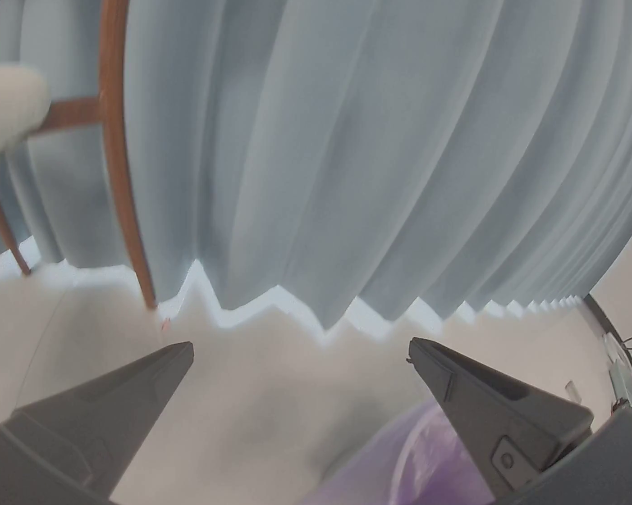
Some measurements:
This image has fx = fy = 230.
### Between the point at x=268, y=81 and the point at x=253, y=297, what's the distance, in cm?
41.4 centimetres

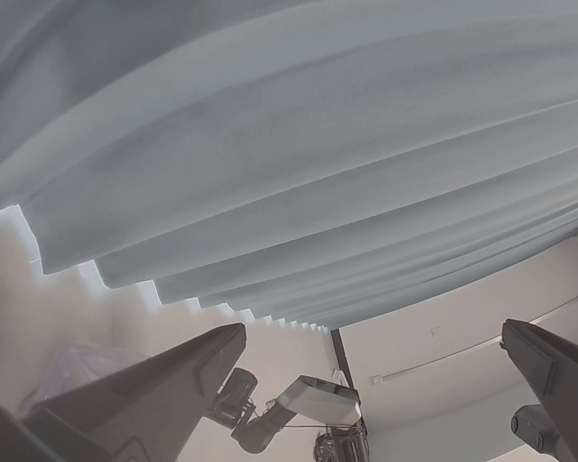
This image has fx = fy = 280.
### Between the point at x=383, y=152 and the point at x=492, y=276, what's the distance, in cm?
262.6 centimetres

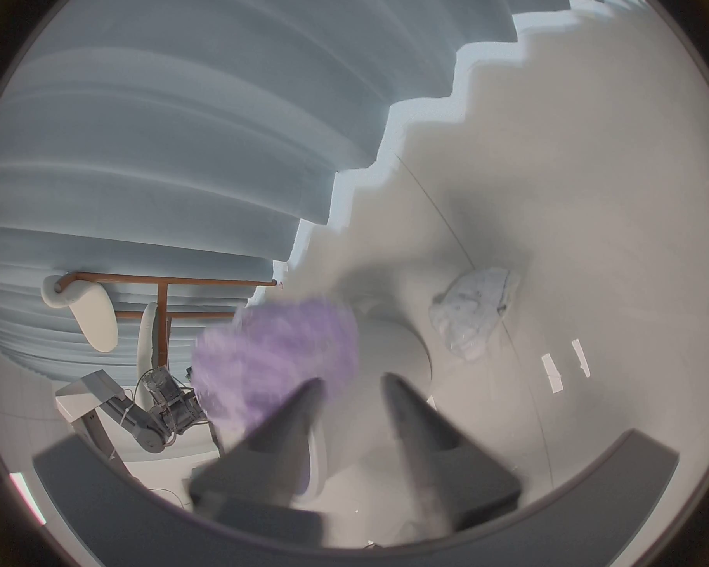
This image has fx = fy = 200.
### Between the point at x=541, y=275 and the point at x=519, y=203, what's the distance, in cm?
10.3 centimetres

